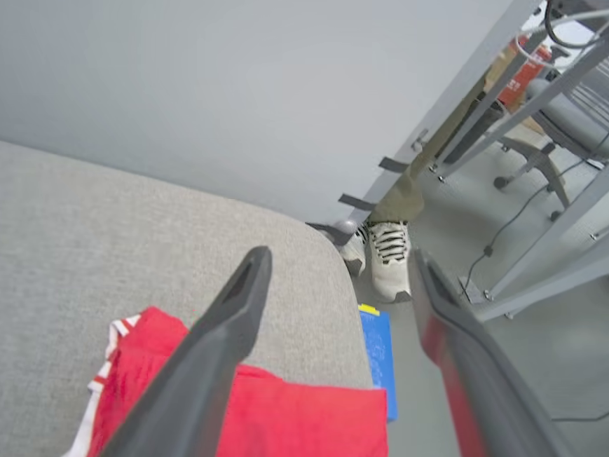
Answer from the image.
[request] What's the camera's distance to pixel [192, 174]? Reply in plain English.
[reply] Pixel [192, 174] lies at roughly 54.0 centimetres from the camera.
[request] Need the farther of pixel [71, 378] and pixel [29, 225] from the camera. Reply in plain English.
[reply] Of pixel [71, 378] and pixel [29, 225], the more remote from the camera is pixel [29, 225].
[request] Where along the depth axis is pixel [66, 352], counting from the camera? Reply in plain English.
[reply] In this image, the depth of pixel [66, 352] is roughly 22.4 centimetres.
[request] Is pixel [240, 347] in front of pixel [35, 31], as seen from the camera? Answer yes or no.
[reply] yes
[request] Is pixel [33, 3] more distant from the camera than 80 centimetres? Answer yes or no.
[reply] no
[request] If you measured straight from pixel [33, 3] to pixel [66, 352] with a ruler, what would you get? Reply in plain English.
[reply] A straight line from pixel [33, 3] to pixel [66, 352] would be 38.2 centimetres long.
